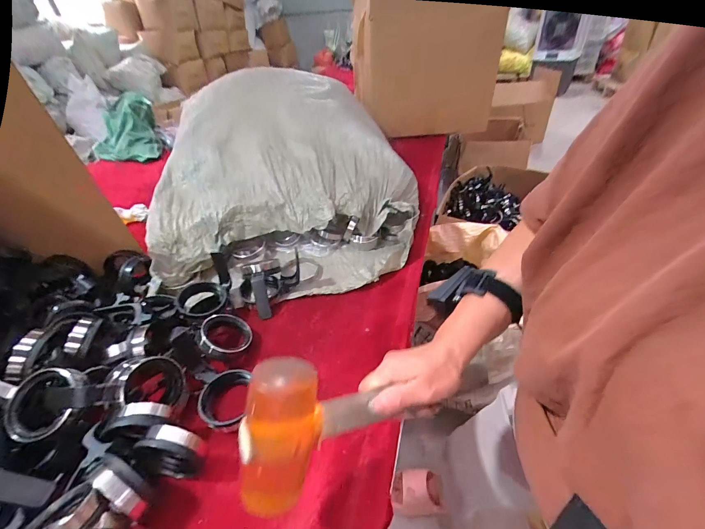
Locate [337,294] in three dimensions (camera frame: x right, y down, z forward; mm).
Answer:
(-27, 52, 552)

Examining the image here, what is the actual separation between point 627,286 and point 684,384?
53 mm

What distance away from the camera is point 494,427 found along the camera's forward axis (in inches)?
19.69

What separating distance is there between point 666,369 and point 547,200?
0.621ft

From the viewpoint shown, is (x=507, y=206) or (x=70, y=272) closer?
(x=70, y=272)

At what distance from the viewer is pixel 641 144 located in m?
0.192

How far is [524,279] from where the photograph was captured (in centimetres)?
30.2

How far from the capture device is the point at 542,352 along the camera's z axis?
0.221 metres

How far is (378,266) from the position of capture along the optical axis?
2.003ft

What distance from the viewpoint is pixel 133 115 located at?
4.213 ft

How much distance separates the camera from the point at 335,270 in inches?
24.05

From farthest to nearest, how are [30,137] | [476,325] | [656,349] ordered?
[30,137] > [476,325] > [656,349]

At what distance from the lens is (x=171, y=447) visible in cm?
30.5

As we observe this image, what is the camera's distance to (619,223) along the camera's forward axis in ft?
0.641

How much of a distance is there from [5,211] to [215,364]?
45.2cm

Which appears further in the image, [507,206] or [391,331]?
[507,206]

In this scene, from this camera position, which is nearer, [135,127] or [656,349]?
[656,349]

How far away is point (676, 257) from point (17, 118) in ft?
2.308

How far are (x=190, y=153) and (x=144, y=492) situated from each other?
735 mm

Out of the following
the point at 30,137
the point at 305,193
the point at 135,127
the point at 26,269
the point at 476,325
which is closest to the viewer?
the point at 476,325

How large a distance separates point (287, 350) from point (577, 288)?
0.381 m

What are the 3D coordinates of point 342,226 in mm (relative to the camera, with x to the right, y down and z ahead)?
(-22, -80, 655)

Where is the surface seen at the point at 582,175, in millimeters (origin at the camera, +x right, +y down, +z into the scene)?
(163, -63, 223)
